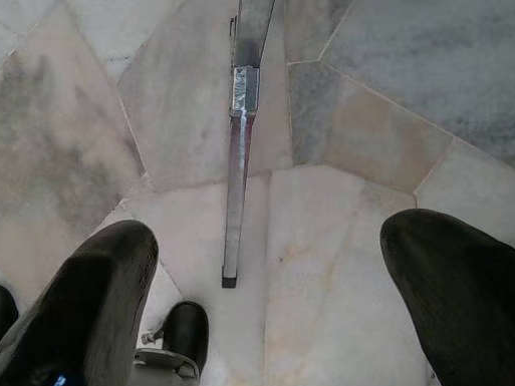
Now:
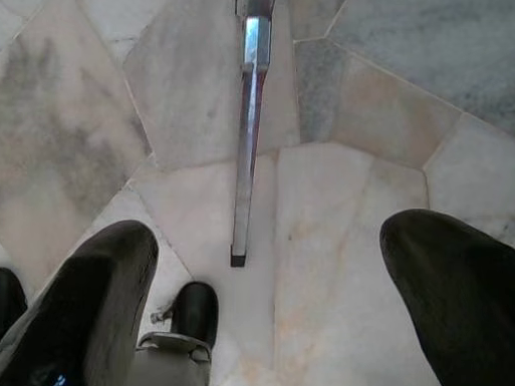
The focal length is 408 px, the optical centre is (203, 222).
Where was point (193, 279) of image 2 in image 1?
[184, 299]
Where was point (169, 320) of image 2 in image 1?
[160, 340]
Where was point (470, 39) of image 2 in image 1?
[462, 65]
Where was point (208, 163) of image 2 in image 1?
[201, 184]
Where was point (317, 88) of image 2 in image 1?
[310, 111]
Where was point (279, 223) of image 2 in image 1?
[270, 244]
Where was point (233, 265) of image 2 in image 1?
[224, 286]
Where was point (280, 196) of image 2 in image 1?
[272, 217]
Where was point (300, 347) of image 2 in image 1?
[289, 368]
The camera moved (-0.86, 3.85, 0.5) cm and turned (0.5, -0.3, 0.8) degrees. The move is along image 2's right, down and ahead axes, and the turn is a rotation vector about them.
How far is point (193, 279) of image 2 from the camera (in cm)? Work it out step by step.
Match in image 1: (184, 299)
Lens distortion: small
Corrected for the turn = (184, 299) rotated by (-0.5, 0.3, -0.8) degrees = (187, 303)
Disparity in y = 303 - 279 = 24 px
Pixels from centre = 303 - 222 = 81 px
Depth = (focal length × move down - pixels from centre × move ahead) / disparity = (408 × 3.85 - 81 × 0.5) / 24 = (1570.8 - 40.5) / 24 = 1530.3 / 24 = 63.8 cm
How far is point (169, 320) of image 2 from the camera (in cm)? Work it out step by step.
Match in image 1: (160, 340)
Lens distortion: small
Corrected for the turn = (160, 340) rotated by (-0.5, 0.3, -0.8) degrees = (164, 344)
Disparity in y = 344 - 320 = 24 px
Pixels from centre = 344 - 222 = 122 px
Depth = (focal length × move down - pixels from centre × move ahead) / disparity = (408 × 3.85 - 122 × 0.5) / 24 = (1570.8 - 61) / 24 = 1509.8 / 24 = 62.9 cm
